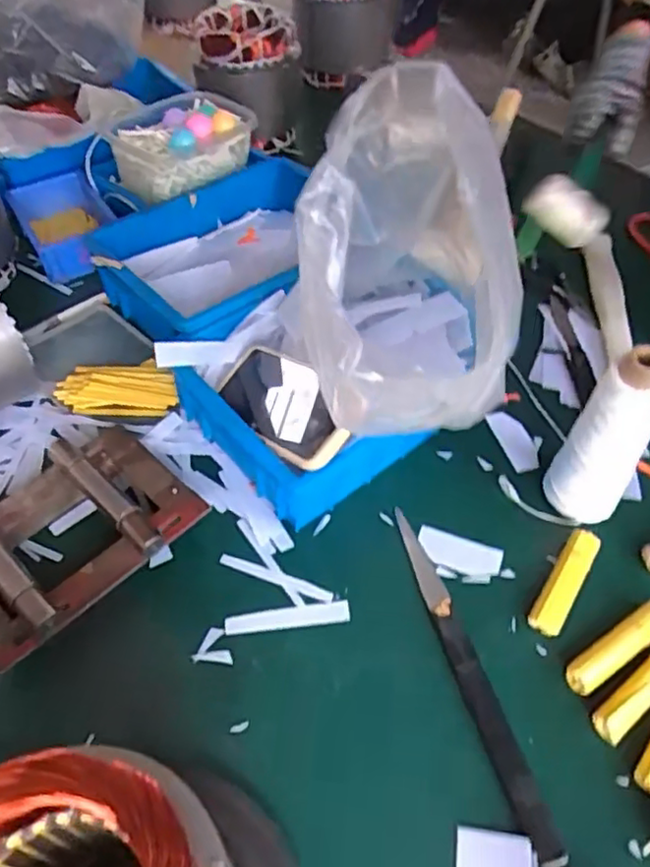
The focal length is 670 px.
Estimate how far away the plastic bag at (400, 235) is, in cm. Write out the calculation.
Edge pixels: (392, 62), (424, 431)
Real size ≈ 27.6 cm
Size in pixels = √((424 - 392)² + (431 - 62)²) = 370 px
Depth = focal length · real size / size in pixels = 670 · 27.6 / 370 = 50.0 cm
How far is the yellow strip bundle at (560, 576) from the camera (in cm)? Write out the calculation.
Edge pixels: (590, 531), (539, 632)
Real size ≈ 9.1 cm
Size in pixels = √((590 - 539)² + (632 - 531)²) = 113 px
Depth = focal length · real size / size in pixels = 670 · 9.1 / 113 = 54.0 cm
